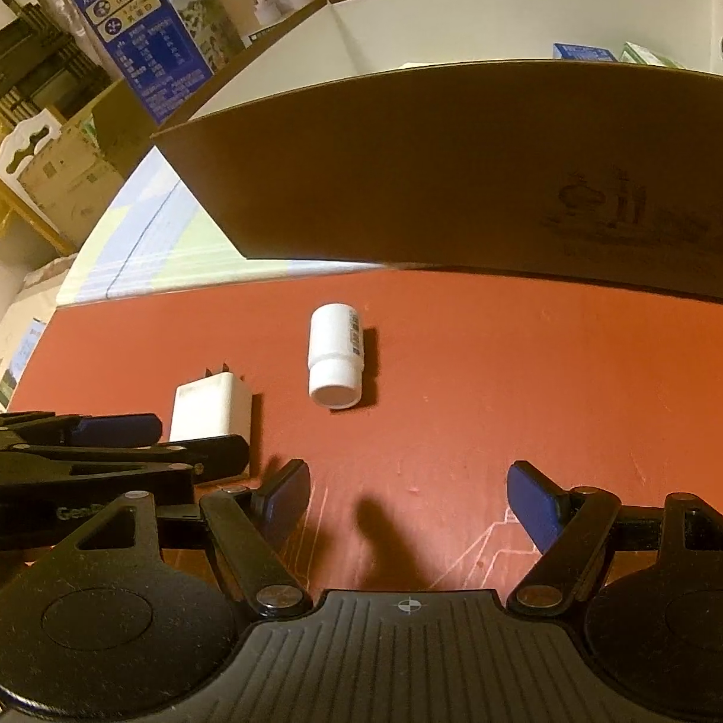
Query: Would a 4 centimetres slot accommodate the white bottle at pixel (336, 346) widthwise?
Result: yes
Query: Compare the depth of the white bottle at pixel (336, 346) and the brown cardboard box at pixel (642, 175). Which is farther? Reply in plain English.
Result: The white bottle is the more distant one.
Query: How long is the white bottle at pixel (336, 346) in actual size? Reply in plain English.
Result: Probably 5.2 centimetres.
